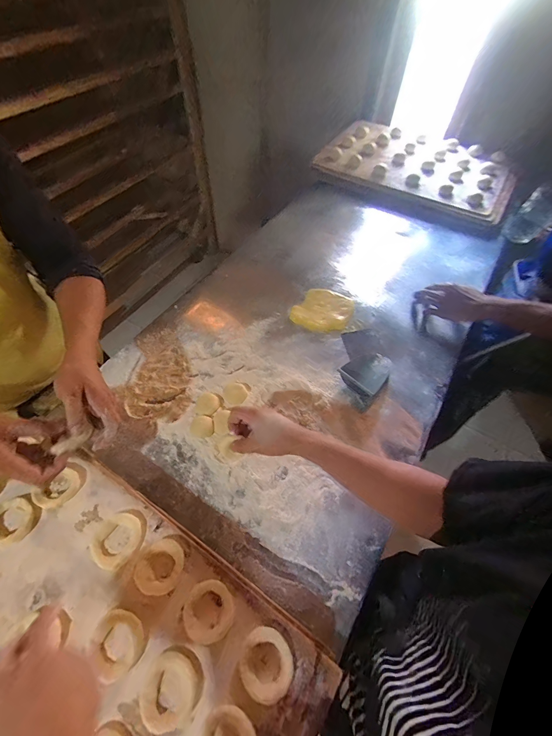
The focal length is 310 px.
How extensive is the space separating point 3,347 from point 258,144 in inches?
58.02

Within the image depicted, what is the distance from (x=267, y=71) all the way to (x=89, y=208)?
4.453 feet

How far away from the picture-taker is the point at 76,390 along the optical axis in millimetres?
451

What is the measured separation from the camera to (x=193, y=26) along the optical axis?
1258 mm

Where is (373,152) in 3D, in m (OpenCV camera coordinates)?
(0.363, -0.802, 1.162)

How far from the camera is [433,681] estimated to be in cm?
28.3

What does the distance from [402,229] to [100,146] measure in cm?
174.1

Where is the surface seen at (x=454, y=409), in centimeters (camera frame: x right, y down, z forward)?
(58.6, 13.7, 102.5)

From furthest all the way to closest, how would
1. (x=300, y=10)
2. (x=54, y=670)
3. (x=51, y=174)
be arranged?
(x=51, y=174) → (x=300, y=10) → (x=54, y=670)

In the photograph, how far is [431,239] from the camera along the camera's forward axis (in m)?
0.968

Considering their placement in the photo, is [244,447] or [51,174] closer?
[244,447]

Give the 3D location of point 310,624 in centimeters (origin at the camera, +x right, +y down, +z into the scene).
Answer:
(5.0, 36.6, 44.6)

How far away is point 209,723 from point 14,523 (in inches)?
14.25

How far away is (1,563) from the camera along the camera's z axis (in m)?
0.427

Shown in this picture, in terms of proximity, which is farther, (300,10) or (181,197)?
(181,197)

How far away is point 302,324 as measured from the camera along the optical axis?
0.749m

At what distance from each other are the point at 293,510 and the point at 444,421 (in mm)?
768

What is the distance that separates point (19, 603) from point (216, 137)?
6.450ft

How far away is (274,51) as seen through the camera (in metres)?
1.146

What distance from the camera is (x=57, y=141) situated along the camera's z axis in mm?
1601

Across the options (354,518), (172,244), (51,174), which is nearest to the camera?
(354,518)

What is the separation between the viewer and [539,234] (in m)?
0.941

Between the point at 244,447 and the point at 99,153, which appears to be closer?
the point at 244,447
